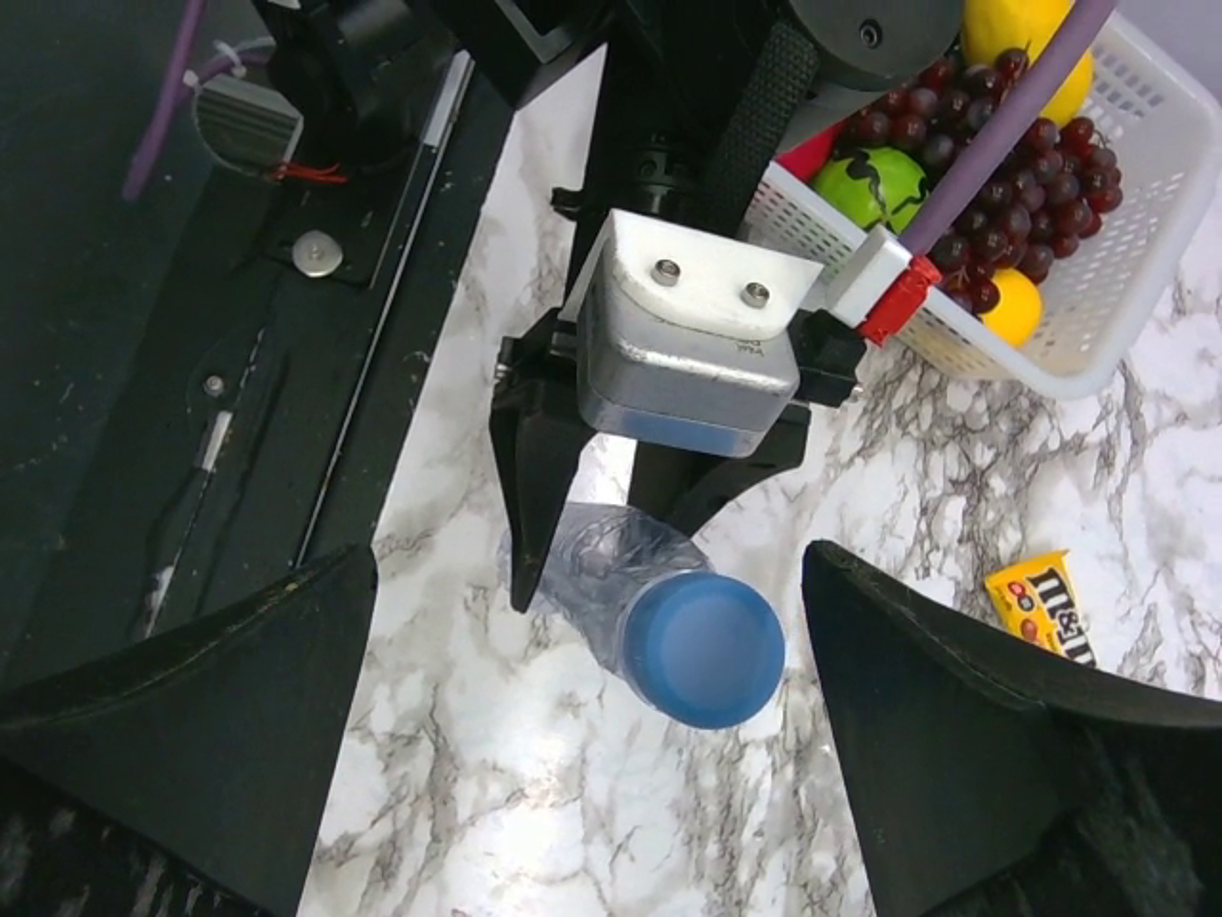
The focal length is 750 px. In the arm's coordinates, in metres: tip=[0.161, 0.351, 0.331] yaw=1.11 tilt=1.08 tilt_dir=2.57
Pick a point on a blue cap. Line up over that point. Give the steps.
Blue cap: pixel (701, 635)
Spot straight below the gripper: (527, 584)
Offset right in the image ≈ 0.024 m
Offset up in the image ≈ -0.015 m
Image right, in the arm's axes = (cos(yaw), sin(yaw)) = (cos(1.11), sin(1.11)) = (0.445, 0.896)
Image up, in the arm's axes = (-sin(yaw), cos(yaw)) = (-0.896, 0.445)
Move = offset right * image right + offset up * image up = 0.024 * (0.445, 0.896) + (-0.015) * (-0.896, 0.445) = (0.024, 0.015) m
Target = tip + move = (0.161, 0.351) + (0.024, 0.015) = (0.185, 0.366) m
Distance to move = sqrt(0.024^2 + 0.015^2) = 0.028 m
Lined up before moving (within 0.02 m)? 0.028 >= 0.02, so no
